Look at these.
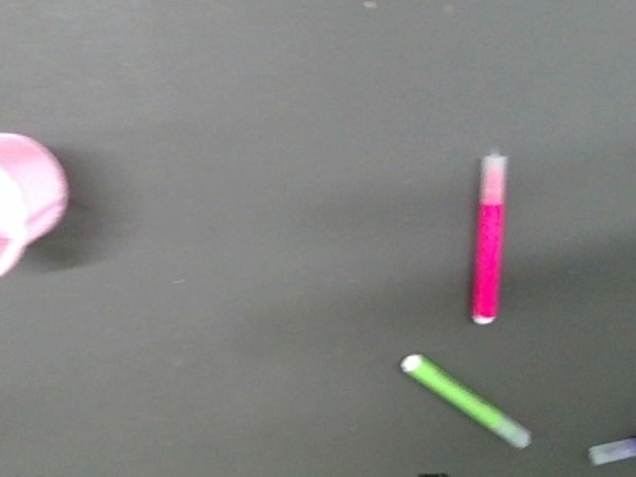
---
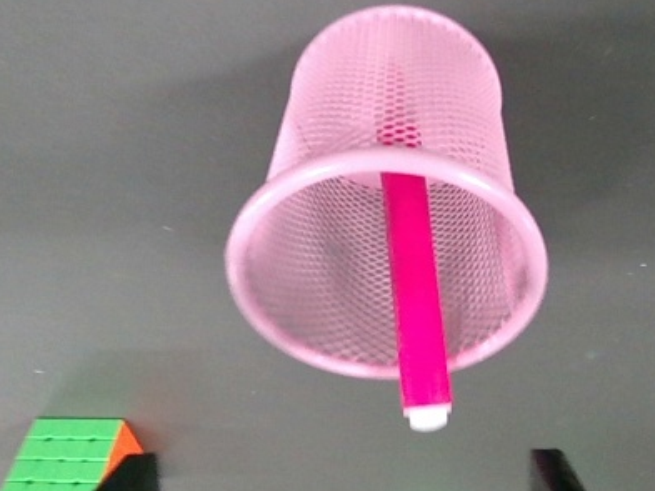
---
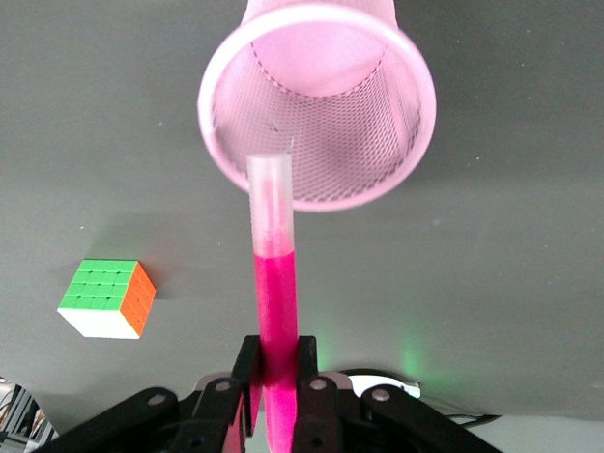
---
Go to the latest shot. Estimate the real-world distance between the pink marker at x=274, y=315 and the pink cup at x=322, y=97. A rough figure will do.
6 in

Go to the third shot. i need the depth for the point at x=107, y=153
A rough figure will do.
11 in

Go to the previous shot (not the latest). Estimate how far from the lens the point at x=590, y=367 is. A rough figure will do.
14 in

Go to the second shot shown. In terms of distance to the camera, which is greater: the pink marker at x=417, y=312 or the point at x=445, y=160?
The pink marker at x=417, y=312

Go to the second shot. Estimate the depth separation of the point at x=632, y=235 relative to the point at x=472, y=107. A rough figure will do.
4 in

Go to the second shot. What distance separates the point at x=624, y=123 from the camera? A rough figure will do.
10 in

